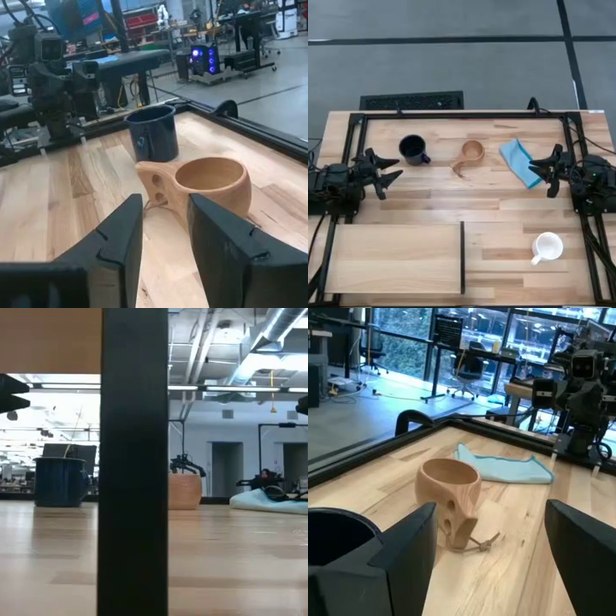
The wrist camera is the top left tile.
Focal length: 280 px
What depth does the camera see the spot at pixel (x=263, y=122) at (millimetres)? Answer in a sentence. From the lens, the spot at pixel (x=263, y=122) is about 2976 mm away.
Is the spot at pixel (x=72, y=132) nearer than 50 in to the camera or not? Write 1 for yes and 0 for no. 1
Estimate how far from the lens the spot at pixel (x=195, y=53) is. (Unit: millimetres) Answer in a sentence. The distance between the lens and the spot at pixel (x=195, y=53) is 5077 mm.
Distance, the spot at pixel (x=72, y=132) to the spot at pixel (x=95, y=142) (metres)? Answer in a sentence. The spot at pixel (x=95, y=142) lies at a distance from the spot at pixel (x=72, y=132) of about 0.07 m.
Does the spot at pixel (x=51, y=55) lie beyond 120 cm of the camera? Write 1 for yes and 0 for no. 0
